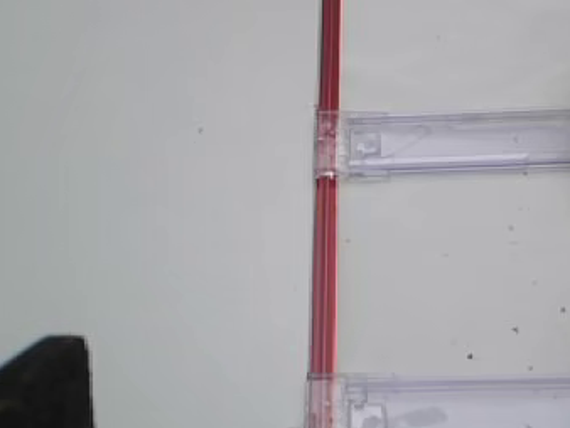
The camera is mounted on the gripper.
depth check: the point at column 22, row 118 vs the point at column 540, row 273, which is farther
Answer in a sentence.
As for the point at column 22, row 118 and the point at column 540, row 273, the farther away is the point at column 22, row 118.

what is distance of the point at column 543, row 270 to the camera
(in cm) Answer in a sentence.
In camera coordinates, the point at column 543, row 270 has a depth of 35.7 centimeters.

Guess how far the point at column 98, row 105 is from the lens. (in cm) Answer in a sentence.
Looking through the camera, the point at column 98, row 105 is about 44.3 centimeters away.

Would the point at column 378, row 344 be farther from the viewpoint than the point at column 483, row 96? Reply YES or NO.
NO.

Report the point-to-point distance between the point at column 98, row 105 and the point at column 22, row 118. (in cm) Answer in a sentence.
The actual distance between the point at column 98, row 105 and the point at column 22, row 118 is close to 4.0 centimeters.

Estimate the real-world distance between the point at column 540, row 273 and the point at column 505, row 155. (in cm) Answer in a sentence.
Measured point to point, the point at column 540, row 273 and the point at column 505, row 155 are 6.5 centimeters apart.

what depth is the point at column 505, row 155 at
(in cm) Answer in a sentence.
Looking through the camera, the point at column 505, row 155 is about 39.1 centimeters away.

